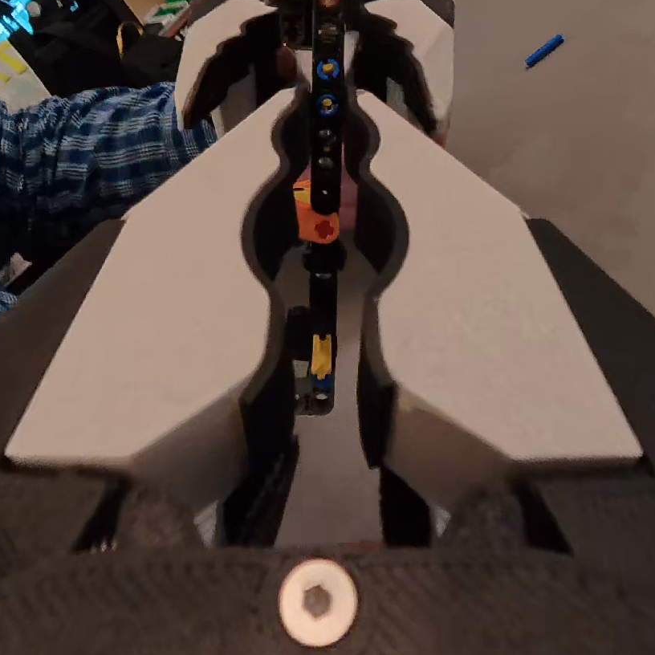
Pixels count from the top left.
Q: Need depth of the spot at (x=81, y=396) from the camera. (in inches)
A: 2.9 inches.
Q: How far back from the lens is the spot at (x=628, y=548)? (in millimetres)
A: 64 millimetres.
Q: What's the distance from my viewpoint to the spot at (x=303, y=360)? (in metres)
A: 0.151 metres.
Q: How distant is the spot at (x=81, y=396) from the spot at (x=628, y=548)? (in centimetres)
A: 5.5 centimetres.
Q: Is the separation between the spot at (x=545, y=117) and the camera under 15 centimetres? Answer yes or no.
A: No.
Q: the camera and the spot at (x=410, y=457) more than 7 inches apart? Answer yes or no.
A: No.
